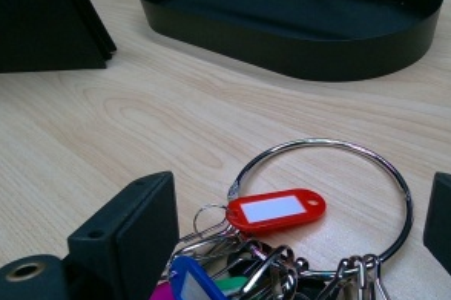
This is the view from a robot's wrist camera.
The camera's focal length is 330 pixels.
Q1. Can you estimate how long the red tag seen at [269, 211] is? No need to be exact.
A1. 46 millimeters.

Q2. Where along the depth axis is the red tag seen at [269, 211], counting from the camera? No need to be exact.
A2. 148 millimeters.

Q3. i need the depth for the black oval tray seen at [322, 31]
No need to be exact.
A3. 280 millimeters.

